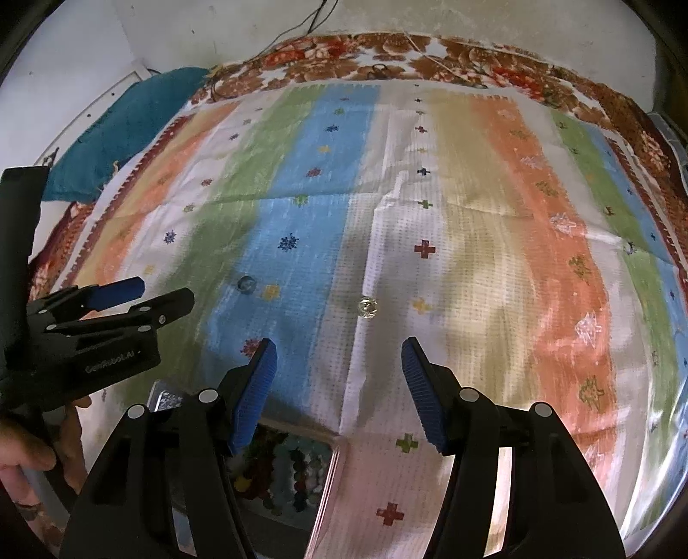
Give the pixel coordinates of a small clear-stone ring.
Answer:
[368, 306]

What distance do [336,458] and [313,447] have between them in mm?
19

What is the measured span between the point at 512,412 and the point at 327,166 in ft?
1.089

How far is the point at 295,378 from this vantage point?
20.3cm

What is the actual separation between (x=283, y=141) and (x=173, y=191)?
205 millimetres

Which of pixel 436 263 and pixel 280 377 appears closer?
pixel 280 377

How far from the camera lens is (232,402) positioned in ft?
0.245

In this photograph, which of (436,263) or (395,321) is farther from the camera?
(436,263)

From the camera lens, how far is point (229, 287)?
0.256 m

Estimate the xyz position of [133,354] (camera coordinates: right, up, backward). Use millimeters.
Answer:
(-92, -32, -86)

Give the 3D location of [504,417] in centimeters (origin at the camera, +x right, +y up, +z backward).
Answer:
(5.4, -4.5, -6.7)

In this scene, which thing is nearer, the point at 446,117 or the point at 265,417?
the point at 265,417

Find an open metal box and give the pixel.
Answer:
(332, 460)

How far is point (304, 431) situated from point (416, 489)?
96 millimetres

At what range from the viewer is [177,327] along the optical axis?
235mm

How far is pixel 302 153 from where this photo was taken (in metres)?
0.351

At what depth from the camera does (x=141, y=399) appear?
0.194 m

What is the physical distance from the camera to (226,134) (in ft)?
1.391

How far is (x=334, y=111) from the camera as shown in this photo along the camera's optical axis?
1.321 ft
